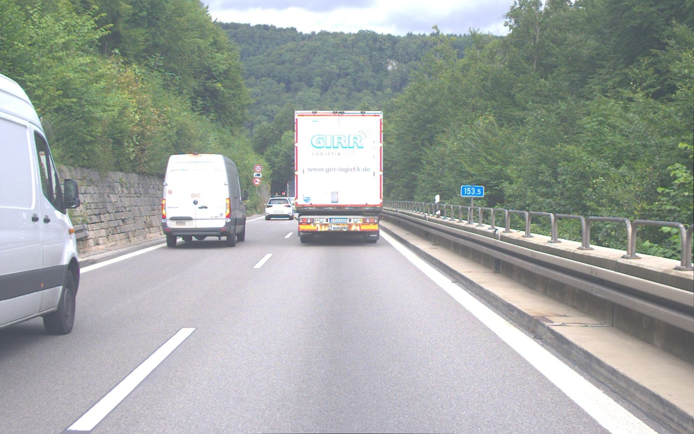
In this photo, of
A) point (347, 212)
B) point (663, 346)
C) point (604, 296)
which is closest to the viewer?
point (663, 346)

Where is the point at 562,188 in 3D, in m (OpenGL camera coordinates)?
(7.94, 0.87, -45.14)

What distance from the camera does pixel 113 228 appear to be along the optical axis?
34.4m

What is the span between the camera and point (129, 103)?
135 feet

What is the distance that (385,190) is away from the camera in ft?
115

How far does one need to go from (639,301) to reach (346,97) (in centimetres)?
2393

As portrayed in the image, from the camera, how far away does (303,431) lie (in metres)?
7.95

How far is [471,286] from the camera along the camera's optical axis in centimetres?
2003

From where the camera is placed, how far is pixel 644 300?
37.3 ft

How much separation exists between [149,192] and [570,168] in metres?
15.0

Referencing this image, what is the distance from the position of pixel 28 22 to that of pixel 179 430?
98.0ft

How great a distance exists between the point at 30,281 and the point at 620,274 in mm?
5693

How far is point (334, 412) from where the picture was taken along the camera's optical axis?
28.2ft

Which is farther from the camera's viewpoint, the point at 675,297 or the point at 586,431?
the point at 675,297

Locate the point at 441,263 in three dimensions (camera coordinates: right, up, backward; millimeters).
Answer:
(2078, -1077, -26671)

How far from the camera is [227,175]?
3345cm

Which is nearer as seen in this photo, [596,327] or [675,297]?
[675,297]

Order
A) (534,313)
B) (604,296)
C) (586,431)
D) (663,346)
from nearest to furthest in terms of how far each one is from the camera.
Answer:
(586,431) → (663,346) → (604,296) → (534,313)

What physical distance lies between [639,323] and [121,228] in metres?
25.3

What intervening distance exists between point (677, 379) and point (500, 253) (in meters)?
12.7

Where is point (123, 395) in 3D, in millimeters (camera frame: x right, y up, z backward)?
(-1662, -1360, -9289)

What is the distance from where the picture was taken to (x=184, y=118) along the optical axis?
169 feet
